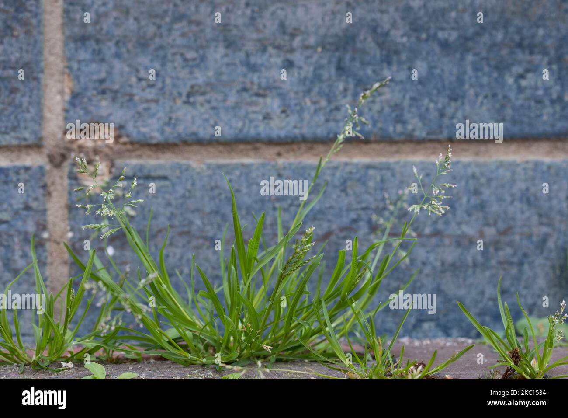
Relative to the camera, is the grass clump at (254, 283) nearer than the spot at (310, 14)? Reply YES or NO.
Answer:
YES.
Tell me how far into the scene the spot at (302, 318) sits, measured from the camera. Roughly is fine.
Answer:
It's roughly 30 cm from the lens.
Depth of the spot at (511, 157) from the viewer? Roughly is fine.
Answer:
38 cm.
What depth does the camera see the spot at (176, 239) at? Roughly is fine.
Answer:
The spot at (176, 239) sits about 38 cm away.
